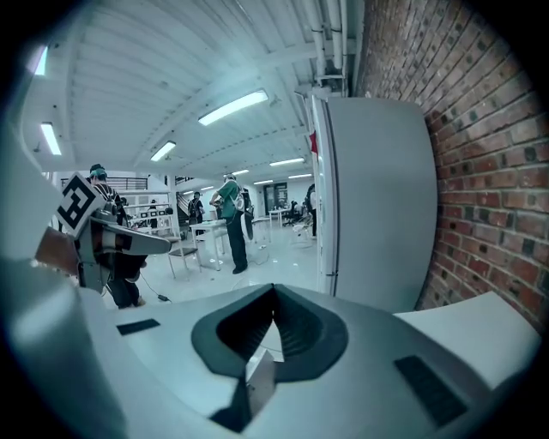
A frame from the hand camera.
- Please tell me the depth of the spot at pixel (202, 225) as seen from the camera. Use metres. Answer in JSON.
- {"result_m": 2.01}
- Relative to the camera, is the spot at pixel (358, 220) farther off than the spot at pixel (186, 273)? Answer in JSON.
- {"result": false}
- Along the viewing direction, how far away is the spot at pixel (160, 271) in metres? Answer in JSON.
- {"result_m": 1.88}
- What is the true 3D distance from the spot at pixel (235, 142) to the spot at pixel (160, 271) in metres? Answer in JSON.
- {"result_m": 3.64}
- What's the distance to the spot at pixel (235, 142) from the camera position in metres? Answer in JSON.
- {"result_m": 3.28}
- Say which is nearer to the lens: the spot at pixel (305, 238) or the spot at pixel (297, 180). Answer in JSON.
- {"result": "spot at pixel (305, 238)"}
